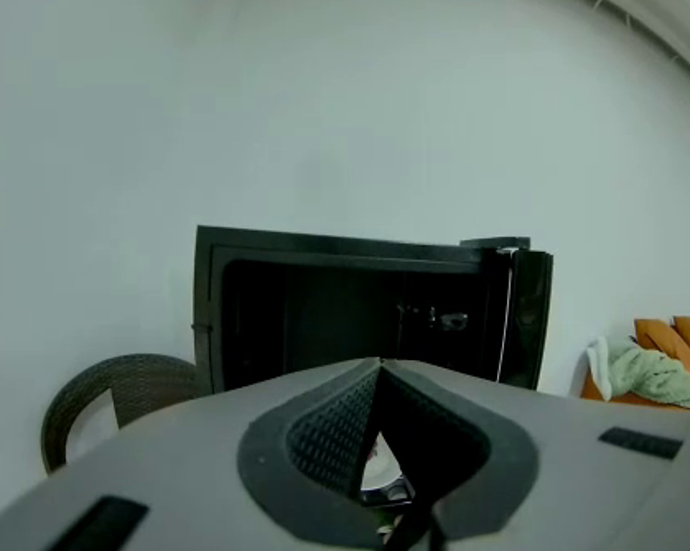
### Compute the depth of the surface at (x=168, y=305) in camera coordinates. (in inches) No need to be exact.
33 inches.

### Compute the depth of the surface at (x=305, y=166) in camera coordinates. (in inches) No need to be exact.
31 inches.

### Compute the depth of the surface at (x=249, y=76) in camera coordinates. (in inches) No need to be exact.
29 inches.

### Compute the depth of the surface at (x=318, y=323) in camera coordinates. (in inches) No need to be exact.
23 inches.

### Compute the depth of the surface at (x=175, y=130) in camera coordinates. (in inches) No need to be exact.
30 inches.

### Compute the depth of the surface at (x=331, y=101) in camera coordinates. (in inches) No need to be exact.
29 inches.

